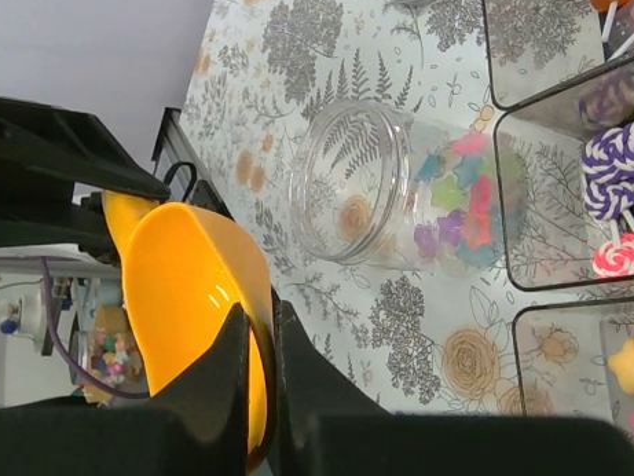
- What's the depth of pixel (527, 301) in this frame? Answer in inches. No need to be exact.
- Around 11 in
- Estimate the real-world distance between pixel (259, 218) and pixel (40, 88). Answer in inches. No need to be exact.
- Around 17 in
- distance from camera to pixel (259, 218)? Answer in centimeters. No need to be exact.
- Around 55 cm
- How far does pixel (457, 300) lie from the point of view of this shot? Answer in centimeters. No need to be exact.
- Around 33 cm
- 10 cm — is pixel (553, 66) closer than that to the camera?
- No
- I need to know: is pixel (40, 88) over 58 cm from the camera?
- Yes
